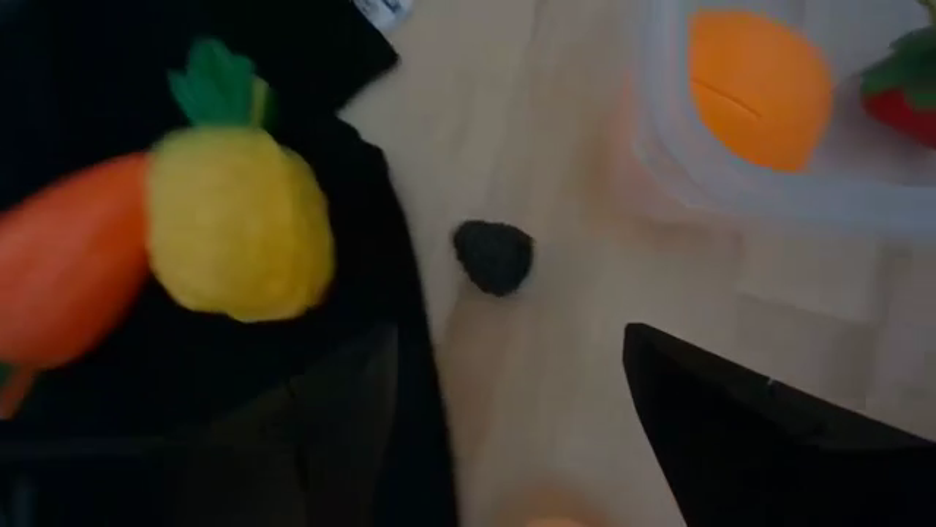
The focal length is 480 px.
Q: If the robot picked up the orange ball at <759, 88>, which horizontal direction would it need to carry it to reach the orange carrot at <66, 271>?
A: left
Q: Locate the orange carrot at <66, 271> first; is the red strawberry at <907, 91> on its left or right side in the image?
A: right
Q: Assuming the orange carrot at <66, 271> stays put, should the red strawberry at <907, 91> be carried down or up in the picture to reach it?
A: down
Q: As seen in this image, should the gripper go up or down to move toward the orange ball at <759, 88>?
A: up
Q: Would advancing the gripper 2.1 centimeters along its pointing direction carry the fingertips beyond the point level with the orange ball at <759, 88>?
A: No
